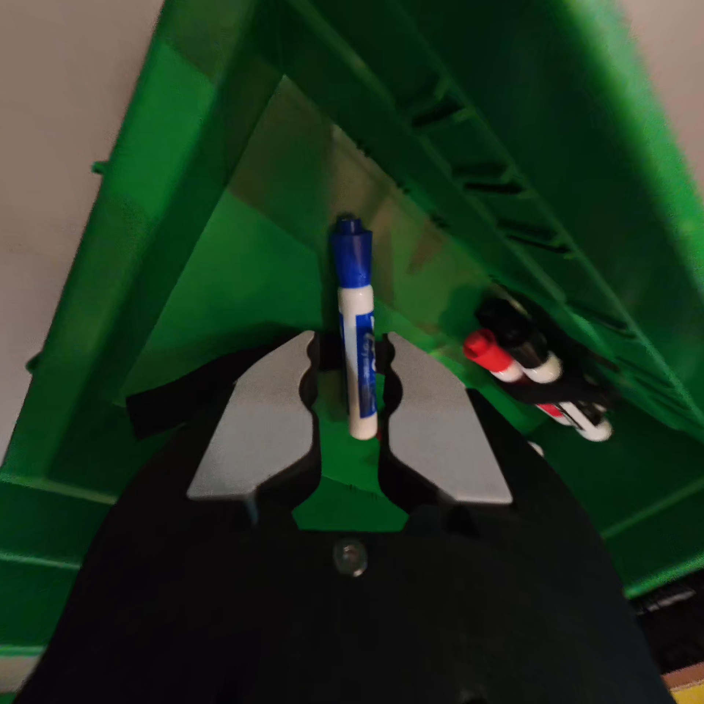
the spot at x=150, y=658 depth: 0.040 m
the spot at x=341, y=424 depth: 0.203 m
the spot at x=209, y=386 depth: 0.126 m
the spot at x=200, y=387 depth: 0.123 m
